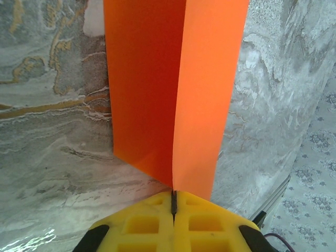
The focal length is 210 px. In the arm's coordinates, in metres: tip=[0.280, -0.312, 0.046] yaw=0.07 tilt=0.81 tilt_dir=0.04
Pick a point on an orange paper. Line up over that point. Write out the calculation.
Orange paper: at (157, 89)
Where the gripper would land: (129, 170)
Gap right in the picture ≈ -0.002 m
Gap up in the picture ≈ 0.052 m
Picture right, in the arm's axes = (cos(yaw), sin(yaw)) = (cos(0.07), sin(0.07)) = (0.998, 0.070)
Picture up, in the arm's axes = (-sin(yaw), cos(yaw)) = (-0.070, 0.998)
Move = gap right · picture right + gap up · picture up = -0.002 · (0.998, 0.070) + 0.052 · (-0.070, 0.998) = (-0.006, 0.052) m
Target = tip + move = (0.280, -0.312) + (-0.006, 0.052) = (0.274, -0.260) m
Length of the move = √((-0.006)² + 0.052²) = 0.052 m
Lined up to begin with (within 0.02 m)? 0.052 ≥ 0.02, so no
